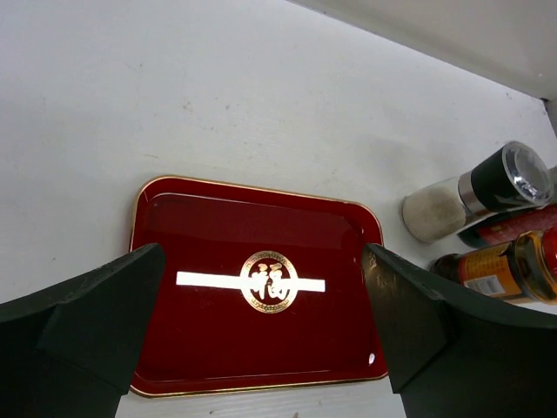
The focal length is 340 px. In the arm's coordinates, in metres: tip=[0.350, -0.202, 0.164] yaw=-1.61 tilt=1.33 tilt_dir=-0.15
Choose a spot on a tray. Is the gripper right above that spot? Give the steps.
Tray: pixel (262, 308)
Where the gripper would land: (192, 303)
Gap right in the image ≈ 0.061 m
Gap up in the image ≈ 0.000 m
Image right, in the arm's axes = (cos(yaw), sin(yaw)) = (cos(-1.61), sin(-1.61)) = (-0.039, -0.999)
Image up, in the arm's axes = (-sin(yaw), cos(yaw)) = (0.999, -0.039)
Move = gap right × image right + gap up × image up = 0.061 × (-0.039, -0.999) + 0.000 × (0.999, -0.039) = (-0.002, -0.061) m
New position = tip + move = (0.350, -0.202) + (-0.002, -0.061) = (0.348, -0.263) m
Distance to move = √((-0.002)² + (-0.061)²) = 0.061 m
Lined up (within 0.02 m)? 0.061 ≥ 0.02, so no
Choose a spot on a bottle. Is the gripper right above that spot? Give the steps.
Bottle: pixel (511, 180)
Where the gripper would land: (192, 303)
Gap right in the image ≈ 0.231 m
Gap up in the image ≈ 0.096 m
Image right, in the arm's axes = (cos(yaw), sin(yaw)) = (cos(-1.61), sin(-1.61)) = (-0.039, -0.999)
Image up, in the arm's axes = (-sin(yaw), cos(yaw)) = (0.999, -0.039)
Move = gap right × image right + gap up × image up = 0.231 × (-0.039, -0.999) + 0.096 × (0.999, -0.039) = (0.087, -0.235) m
New position = tip + move = (0.350, -0.202) + (0.087, -0.235) = (0.437, -0.437) m
Distance to move = √(0.087² + (-0.235)²) = 0.251 m
Lined up (within 0.02 m)? 0.251 ≥ 0.02, so no
